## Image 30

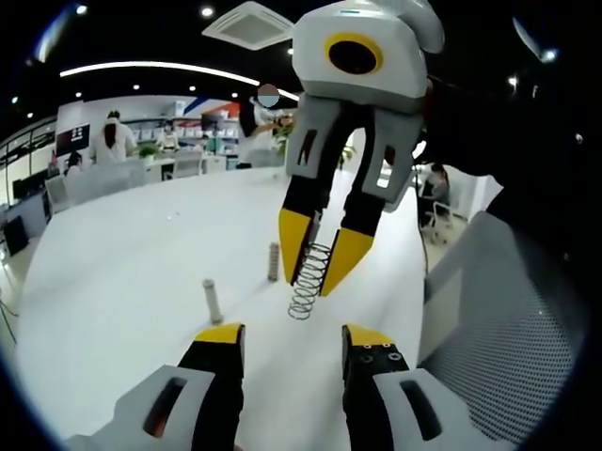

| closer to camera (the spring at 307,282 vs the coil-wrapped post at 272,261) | The spring |
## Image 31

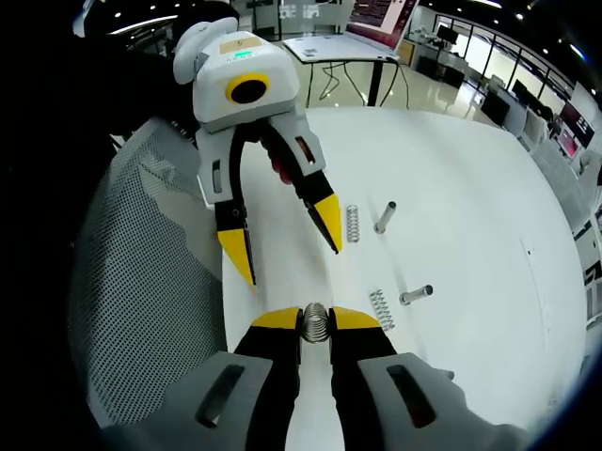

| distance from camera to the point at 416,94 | 228.3 cm |
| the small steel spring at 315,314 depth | 11.5 cm |
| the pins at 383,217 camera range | 23.9 cm |
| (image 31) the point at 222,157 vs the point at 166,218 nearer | The point at 222,157 |
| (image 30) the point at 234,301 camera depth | 23.3 cm |
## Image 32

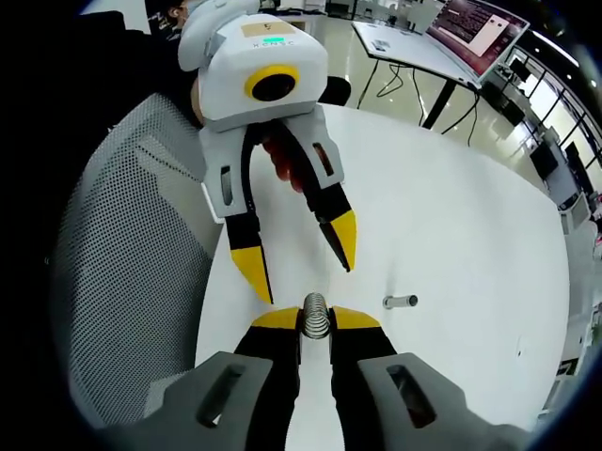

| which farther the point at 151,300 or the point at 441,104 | The point at 441,104 |
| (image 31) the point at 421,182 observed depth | 31.6 cm |
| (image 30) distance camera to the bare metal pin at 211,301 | 17.7 cm |
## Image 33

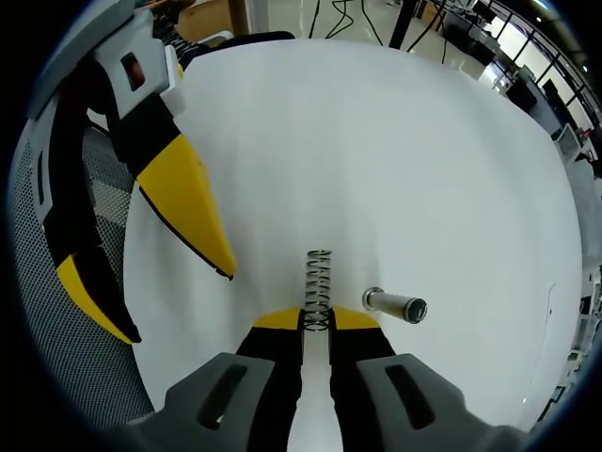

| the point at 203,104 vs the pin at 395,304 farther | The point at 203,104 |
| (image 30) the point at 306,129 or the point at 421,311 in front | The point at 306,129 |
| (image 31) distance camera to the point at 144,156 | 17.7 cm |
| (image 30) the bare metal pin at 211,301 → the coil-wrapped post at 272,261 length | 10.6 cm |
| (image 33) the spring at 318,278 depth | 12.5 cm |
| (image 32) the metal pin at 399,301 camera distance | 17.8 cm |
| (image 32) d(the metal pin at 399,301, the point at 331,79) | 92.3 cm |
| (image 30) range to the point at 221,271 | 28.6 cm |
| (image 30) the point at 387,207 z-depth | 10.7 cm |
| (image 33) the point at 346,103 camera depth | 17.3 cm |
